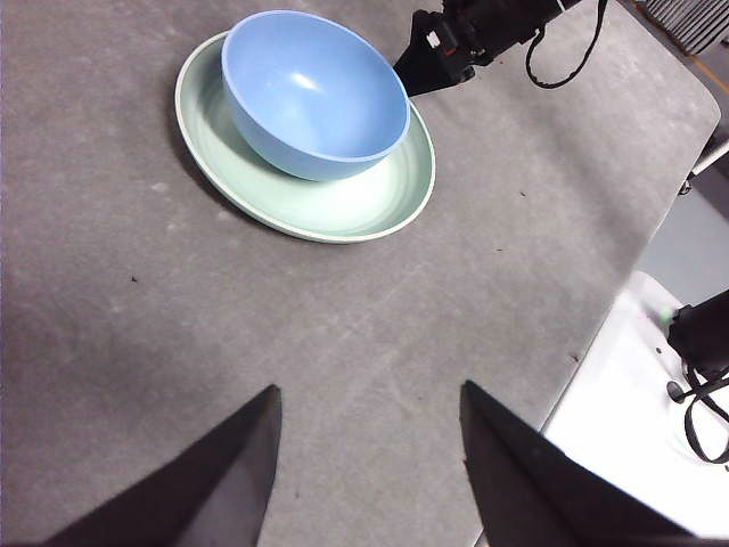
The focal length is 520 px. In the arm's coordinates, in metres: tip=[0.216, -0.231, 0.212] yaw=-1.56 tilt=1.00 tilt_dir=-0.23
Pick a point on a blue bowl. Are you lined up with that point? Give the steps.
Blue bowl: pixel (313, 96)
Going straight down, the gripper lands at: (249, 524)
Offset right in the picture ≈ 0.004 m
Offset up in the picture ≈ 0.313 m
Picture right, in the arm's axes = (cos(yaw), sin(yaw)) = (cos(-1.56), sin(-1.56)) = (0.011, -1.000)
Picture up, in the arm's axes = (-sin(yaw), cos(yaw)) = (1.000, 0.011)
Move = offset right × picture right + offset up × picture up = 0.004 × (0.011, -1.000) + 0.313 × (1.000, 0.011) = (0.313, -0.001) m
Target = tip + move = (0.216, -0.231) + (0.313, -0.001) = (0.529, -0.232) m
Length of the move = √(0.313² + (-0.001)²) = 0.313 m
Lined up (within 0.02 m)? 0.313 ≥ 0.02, so no
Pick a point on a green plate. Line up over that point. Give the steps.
Green plate: pixel (341, 205)
Going straight down, the gripper lands at: (249, 524)
Offset right in the picture ≈ 0.035 m
Offset up in the picture ≈ 0.217 m
Picture right, in the arm's axes = (cos(yaw), sin(yaw)) = (cos(-1.56), sin(-1.56)) = (0.011, -1.000)
Picture up, in the arm's axes = (-sin(yaw), cos(yaw)) = (1.000, 0.011)
Move = offset right × picture right + offset up × picture up = 0.035 × (0.011, -1.000) + 0.217 × (1.000, 0.011) = (0.217, -0.033) m
Target = tip + move = (0.216, -0.231) + (0.217, -0.033) = (0.433, -0.264) m
Length of the move = √(0.217² + (-0.033)²) = 0.219 m
Lined up before the move (within 0.02 m)? 0.219 ≥ 0.02, so no
